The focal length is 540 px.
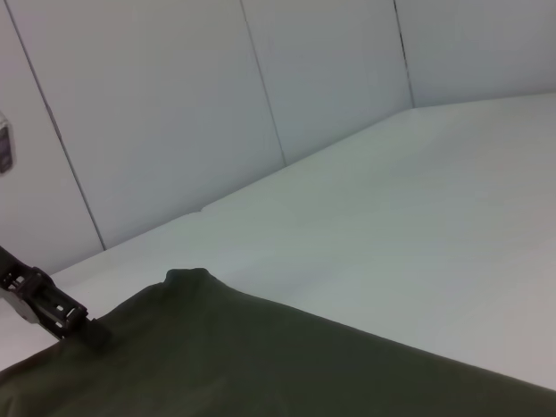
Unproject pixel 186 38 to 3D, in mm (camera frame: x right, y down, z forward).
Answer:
(-152, -284, 912)

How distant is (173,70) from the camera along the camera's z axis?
902mm

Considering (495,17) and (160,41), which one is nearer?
(160,41)

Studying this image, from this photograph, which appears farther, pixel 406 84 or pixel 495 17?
pixel 406 84

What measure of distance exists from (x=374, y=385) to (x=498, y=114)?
750 mm

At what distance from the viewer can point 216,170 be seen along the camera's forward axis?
3.176 feet

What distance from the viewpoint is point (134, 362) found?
45.4cm

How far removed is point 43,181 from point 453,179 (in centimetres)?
57.5

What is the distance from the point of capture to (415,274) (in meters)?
0.474

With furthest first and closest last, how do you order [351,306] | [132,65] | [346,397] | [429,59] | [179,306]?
[429,59]
[132,65]
[179,306]
[351,306]
[346,397]

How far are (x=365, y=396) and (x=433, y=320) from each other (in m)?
0.095

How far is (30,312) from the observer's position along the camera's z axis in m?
0.487

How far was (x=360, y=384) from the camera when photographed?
0.348m

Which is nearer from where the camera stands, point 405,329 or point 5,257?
point 405,329

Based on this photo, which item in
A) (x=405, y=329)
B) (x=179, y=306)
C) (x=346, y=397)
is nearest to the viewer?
(x=346, y=397)

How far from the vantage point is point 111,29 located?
83.5 cm

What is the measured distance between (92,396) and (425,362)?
0.834ft

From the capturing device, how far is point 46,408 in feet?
1.390

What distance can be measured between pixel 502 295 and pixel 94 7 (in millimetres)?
705

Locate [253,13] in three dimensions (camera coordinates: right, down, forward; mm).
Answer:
(-45, -352, 985)

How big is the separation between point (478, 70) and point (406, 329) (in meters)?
0.835

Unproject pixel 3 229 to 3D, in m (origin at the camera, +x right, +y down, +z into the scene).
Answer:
(-0.386, 0.029, 0.769)

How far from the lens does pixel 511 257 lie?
457mm
